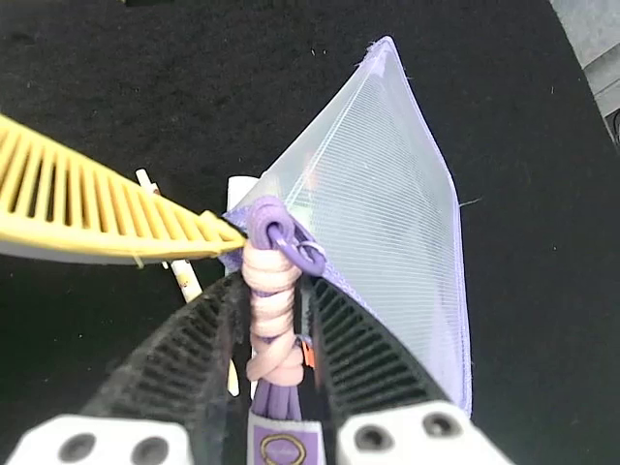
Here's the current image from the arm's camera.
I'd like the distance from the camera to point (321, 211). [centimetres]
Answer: Approximately 26.2 cm.
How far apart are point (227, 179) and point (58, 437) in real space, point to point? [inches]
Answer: My estimate is 8.6 in.
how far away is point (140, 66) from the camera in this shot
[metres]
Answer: 0.274 m or so.
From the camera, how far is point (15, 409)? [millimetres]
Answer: About 236 mm from the camera.
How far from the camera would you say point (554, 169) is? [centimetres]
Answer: The camera is 36.2 cm from point (554, 169).
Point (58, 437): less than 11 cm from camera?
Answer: Yes
